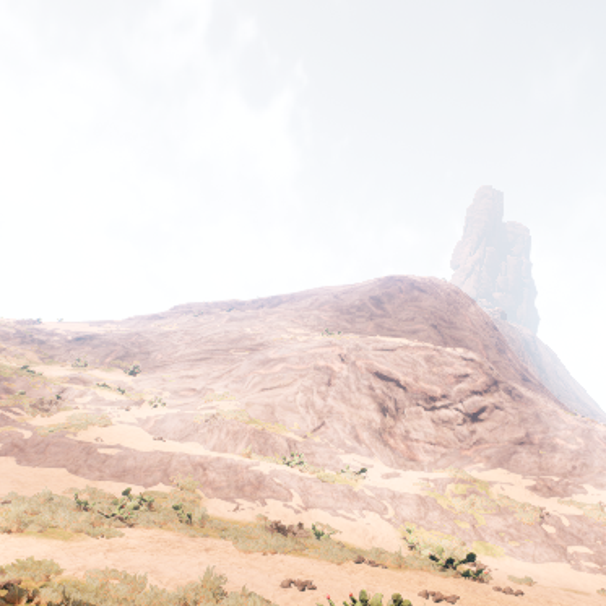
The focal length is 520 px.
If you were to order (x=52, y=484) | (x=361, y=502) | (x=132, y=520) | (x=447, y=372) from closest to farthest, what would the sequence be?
(x=132, y=520) → (x=52, y=484) → (x=361, y=502) → (x=447, y=372)

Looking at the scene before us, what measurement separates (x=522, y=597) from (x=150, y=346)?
30511 millimetres

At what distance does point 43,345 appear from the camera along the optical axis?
34897 millimetres

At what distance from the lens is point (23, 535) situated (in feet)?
26.4

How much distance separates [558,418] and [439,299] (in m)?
22.9

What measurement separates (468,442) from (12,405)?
1962cm

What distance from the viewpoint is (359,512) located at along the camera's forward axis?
1505cm

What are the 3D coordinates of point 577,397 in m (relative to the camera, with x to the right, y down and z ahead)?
(40.51, 14.12, 71.58)

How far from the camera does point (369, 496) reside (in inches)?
628

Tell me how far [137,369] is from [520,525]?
851 inches

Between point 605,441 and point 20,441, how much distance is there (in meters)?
24.4

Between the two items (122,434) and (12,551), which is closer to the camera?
(12,551)

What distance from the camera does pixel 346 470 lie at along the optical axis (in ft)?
61.6

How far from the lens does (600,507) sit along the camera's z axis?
54.4ft

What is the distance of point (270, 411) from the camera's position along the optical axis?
22522mm

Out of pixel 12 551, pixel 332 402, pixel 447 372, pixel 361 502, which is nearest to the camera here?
pixel 12 551

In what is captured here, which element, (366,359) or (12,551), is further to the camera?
(366,359)

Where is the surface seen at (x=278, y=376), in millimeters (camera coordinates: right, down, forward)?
(-1097, 3821, 25610)

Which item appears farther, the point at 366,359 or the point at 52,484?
the point at 366,359

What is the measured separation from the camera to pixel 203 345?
35003 millimetres

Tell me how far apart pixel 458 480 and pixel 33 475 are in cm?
1388

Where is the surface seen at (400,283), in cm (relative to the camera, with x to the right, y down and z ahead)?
(900, -135, 4706)

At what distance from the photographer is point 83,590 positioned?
204 inches
